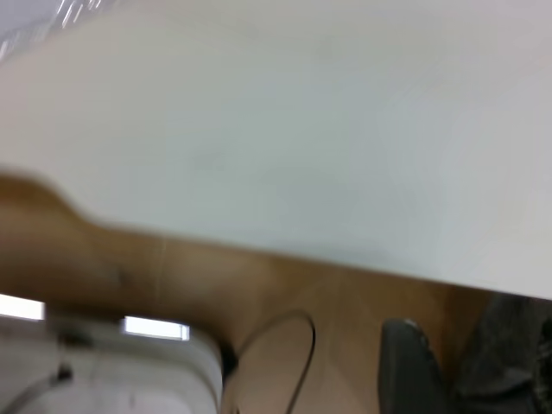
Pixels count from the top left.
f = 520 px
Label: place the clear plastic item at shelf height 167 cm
> Could you estimate how far the point near (x=111, y=372) is from the camera (inches)?
27.7 in.
> Which object, the spot at pixel (x=428, y=360) or the spot at pixel (x=148, y=252), has more distance to the camera?
The spot at pixel (x=148, y=252).
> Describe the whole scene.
A large, plain white surface fills most of the view, with something clear and shiny at its top left corner. Below its edge is a brown floor with a pale rounded object showing two bright rectangles, and a dark cable nearby. Dark shapes, including what looks like dark fabric, are at the bottom right.
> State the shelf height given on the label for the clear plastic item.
167 cm
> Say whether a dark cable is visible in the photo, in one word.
Yes
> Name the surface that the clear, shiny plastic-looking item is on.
The white surface
> distance from camera to the point near (x=47, y=19) (inches)?
15.7 in.
